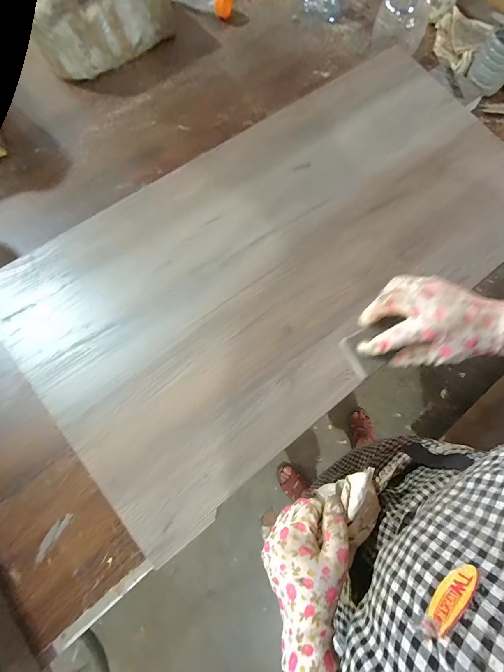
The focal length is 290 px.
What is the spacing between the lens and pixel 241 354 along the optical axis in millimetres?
350

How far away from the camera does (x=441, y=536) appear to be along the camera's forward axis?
0.182 metres

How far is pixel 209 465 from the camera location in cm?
31.2

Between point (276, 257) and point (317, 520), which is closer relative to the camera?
point (317, 520)

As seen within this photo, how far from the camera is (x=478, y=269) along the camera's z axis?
37.0 cm

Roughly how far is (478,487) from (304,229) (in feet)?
1.130

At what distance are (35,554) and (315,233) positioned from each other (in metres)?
0.528

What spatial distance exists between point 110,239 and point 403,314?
1.154ft

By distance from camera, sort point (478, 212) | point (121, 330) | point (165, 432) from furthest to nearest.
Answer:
point (478, 212) > point (121, 330) > point (165, 432)

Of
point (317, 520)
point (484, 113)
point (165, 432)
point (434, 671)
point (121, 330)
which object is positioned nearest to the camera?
point (434, 671)

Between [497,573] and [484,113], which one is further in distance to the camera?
[484,113]

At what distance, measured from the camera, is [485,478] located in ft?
0.643

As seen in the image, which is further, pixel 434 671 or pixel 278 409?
pixel 278 409

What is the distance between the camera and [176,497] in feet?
0.992

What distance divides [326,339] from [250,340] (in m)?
0.092

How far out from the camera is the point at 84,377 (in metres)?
0.344

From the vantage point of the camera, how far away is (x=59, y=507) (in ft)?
1.251

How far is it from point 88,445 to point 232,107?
1.902ft

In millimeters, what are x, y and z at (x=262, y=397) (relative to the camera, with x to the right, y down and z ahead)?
(14, 75, 335)

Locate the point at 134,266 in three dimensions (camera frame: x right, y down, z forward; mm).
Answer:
(-137, -78, 383)

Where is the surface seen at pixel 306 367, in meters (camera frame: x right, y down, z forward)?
(0.067, 0.041, 0.342)

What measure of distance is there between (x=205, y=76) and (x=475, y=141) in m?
0.465

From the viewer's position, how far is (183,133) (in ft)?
1.821
